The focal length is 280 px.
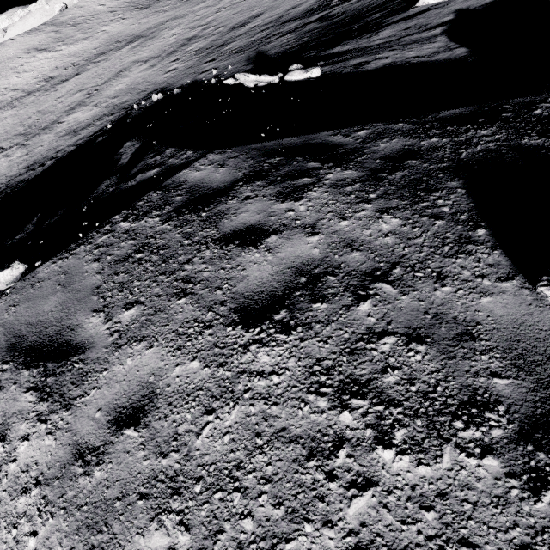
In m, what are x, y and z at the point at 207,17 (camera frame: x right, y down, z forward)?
(-8.04, -30.68, 32.78)

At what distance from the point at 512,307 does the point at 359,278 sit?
1.11 metres

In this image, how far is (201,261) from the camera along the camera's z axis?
311 centimetres

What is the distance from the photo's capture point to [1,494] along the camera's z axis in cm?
217

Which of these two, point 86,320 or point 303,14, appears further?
point 303,14

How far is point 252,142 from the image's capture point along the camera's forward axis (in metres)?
4.87

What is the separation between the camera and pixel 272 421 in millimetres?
1956

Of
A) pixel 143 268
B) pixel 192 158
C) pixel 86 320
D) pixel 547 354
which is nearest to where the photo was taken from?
pixel 547 354

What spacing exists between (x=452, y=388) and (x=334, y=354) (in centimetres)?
79

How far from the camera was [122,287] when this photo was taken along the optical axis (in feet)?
10.3

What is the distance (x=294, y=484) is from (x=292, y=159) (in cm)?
385

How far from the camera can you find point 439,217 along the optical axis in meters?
2.74

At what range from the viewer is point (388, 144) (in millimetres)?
3918

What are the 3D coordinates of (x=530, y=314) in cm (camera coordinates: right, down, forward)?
(183, 29, 197)

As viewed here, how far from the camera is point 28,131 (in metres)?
30.5

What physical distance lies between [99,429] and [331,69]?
1151 centimetres

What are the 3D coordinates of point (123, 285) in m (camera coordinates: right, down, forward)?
(-1.74, 0.12, 3.15)

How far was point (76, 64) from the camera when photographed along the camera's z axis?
40.4 m

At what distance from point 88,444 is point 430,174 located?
14.2 ft

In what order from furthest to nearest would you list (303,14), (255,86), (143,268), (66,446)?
1. (303,14)
2. (255,86)
3. (143,268)
4. (66,446)

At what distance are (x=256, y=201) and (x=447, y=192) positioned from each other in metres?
2.19

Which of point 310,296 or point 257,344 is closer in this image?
point 257,344
